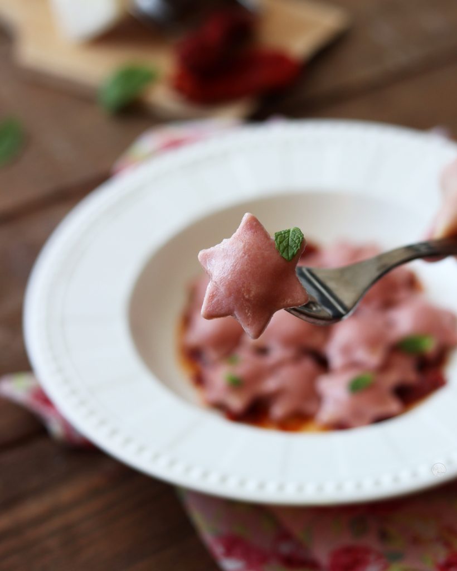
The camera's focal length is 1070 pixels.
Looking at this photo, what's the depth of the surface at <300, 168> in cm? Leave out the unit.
62
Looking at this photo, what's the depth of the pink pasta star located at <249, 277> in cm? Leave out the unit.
38
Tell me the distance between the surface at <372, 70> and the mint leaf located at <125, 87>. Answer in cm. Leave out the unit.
18
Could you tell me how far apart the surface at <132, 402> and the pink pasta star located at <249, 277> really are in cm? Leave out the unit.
15
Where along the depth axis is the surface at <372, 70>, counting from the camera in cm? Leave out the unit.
80
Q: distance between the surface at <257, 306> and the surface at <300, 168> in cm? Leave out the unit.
26
